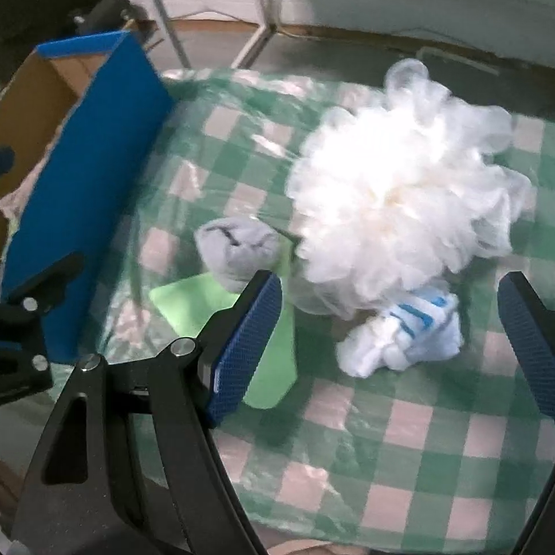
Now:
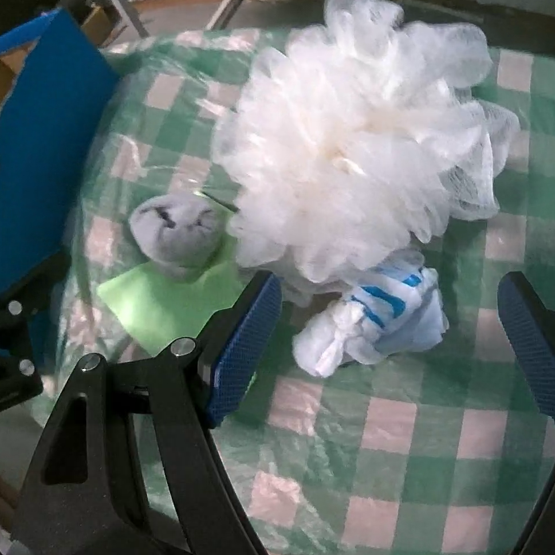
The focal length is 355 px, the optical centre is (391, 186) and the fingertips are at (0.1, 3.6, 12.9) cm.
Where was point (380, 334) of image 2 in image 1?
[411, 344]
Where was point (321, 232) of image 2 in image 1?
[379, 259]
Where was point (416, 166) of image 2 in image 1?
[454, 214]
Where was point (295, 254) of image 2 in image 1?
[356, 275]
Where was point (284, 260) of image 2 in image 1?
[346, 279]
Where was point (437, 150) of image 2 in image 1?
[470, 204]
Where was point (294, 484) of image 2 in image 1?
[323, 472]
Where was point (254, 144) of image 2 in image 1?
[328, 186]
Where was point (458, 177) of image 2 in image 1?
[482, 224]
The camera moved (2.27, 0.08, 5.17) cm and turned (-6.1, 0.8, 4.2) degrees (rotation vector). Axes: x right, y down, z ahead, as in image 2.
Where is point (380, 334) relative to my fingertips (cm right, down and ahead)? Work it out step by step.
Same point in image 1: (411, 344)
Lens distortion: too large to triangulate
Estimated depth ≈ 17.7 cm
Right of the camera ≈ -0.5 cm
Down from the camera ≈ 7.9 cm
Offset = (right, down, depth) - fingertips = (-0.5, 7.9, 17.7) - (0.1, 3.6, 12.9) = (-0.6, 4.3, 4.8) cm
Between the fingers? no
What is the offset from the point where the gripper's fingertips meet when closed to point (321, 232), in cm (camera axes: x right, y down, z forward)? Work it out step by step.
Same point in image 1: (379, 259)
Lens distortion: small
With the camera's turn undone = (379, 259) rotated by (6.1, -0.8, -4.2) degrees = (378, 221)
Shift in x = 378 - 321 = 57 px
Pixels from centre = 378 - 391 = -13 px
Depth = (focal length * move right - pixels from centre * move ahead) / shift = (355 * 2.27 - (-13) * 5.17) / 57 = (805.85 - (-67.21)) / 57 = 873.06 / 57 = 15.3 cm
Right of the camera = (x - centre x) * depth / focal length = (321 - 391) * 15.3 / 355 = -3.0 cm
Down from the camera = (y - centre y) * depth / focal length = (232 - 186) * 15.3 / 355 = 2.0 cm
Offset = (right, down, depth) - fingertips = (-3.0, 2.0, 15.3) - (0.1, 3.6, 12.9) = (-3.1, -1.6, 2.4) cm
Between the fingers? no
